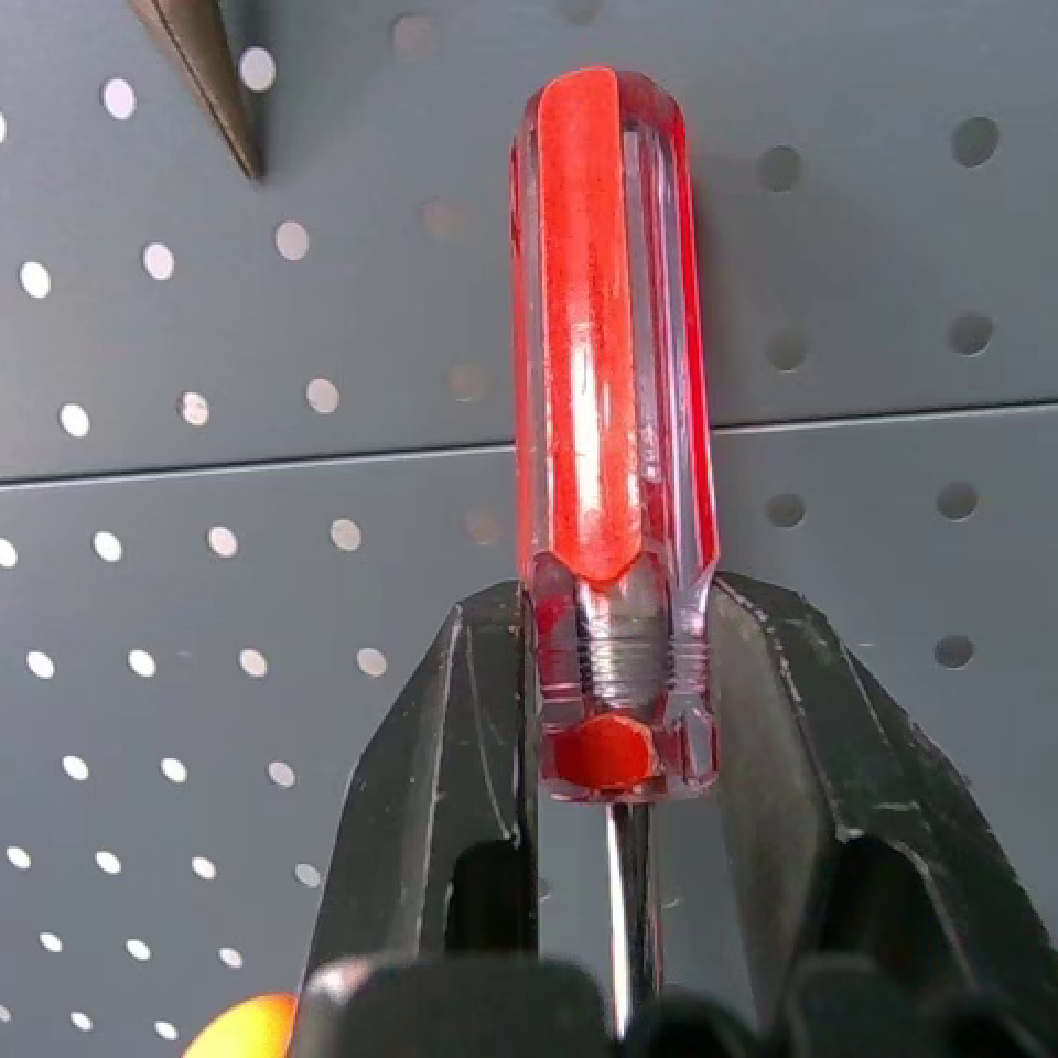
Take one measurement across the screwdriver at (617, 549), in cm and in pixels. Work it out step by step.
Actual span ≈ 2.3 cm
Edges: (518, 552), (717, 548)
Apparent span = √((717 − 518)² + (552 − 548)²) = 199 px
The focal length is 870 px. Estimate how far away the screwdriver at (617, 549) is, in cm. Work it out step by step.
Depth = focal length × actual span ÷ apparent span = 870 × 2.3 ÷ 199 = 10.1 cm
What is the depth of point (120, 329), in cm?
14.8
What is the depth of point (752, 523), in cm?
13.4
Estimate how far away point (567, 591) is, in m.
0.098
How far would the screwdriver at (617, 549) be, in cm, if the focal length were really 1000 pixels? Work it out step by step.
Depth = focal length × actual span ÷ apparent span = 1000 × 2.3 ÷ 199 = 11.6 cm
